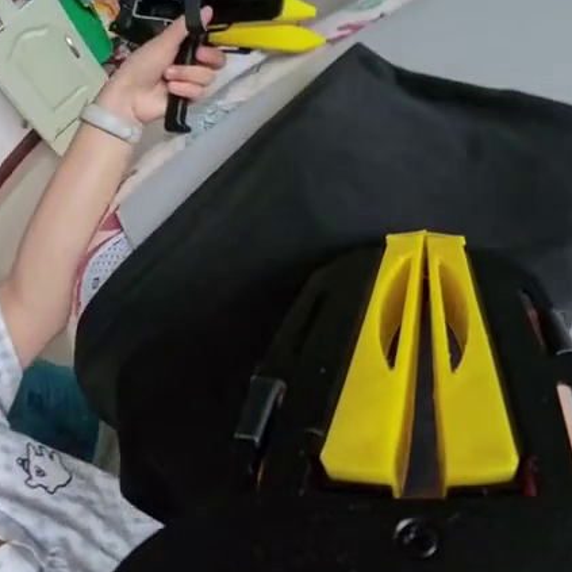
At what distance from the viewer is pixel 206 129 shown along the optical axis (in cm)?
40.8

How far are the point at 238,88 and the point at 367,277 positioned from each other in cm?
42.1

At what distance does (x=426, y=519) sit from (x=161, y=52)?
42.7cm

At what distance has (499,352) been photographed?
0.230ft

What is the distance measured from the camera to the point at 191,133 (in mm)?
416

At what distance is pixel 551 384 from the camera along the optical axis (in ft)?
0.198

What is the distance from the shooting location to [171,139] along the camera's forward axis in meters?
0.434

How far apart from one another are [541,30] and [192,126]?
414 mm

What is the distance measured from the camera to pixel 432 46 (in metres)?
0.336

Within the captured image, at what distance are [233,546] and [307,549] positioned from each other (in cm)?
1.2

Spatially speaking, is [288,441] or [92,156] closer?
[288,441]

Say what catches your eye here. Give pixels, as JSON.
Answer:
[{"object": "black short sleeve", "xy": [369, 162]}]

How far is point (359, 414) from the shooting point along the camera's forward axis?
0.229ft

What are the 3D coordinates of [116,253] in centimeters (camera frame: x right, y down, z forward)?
(-16.3, -2.7, 35.9)

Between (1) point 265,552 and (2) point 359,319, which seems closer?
(1) point 265,552

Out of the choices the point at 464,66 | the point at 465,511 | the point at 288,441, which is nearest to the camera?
the point at 465,511

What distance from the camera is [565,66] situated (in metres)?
0.250

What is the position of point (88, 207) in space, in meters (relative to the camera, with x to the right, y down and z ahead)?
(-0.213, -0.074, 0.387)
